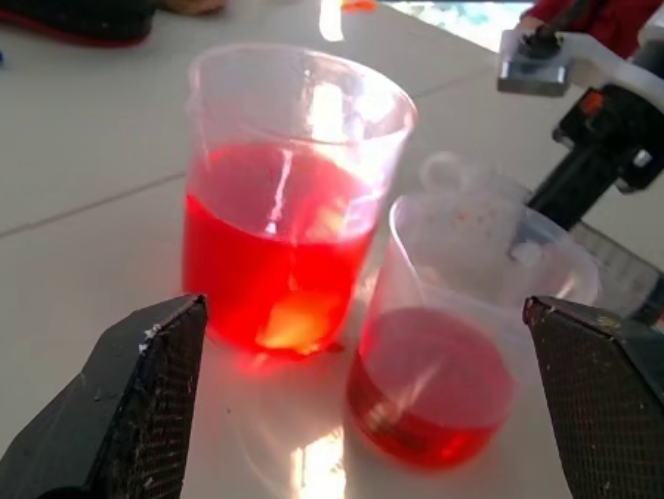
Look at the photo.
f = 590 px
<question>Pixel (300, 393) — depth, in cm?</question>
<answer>About 24.9 cm</answer>
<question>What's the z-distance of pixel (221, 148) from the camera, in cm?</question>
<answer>About 22.1 cm</answer>
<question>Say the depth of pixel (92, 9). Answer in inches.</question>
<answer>About 18.7 in</answer>
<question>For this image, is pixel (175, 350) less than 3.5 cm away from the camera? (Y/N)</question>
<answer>N</answer>
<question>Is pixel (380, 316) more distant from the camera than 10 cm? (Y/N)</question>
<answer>Y</answer>
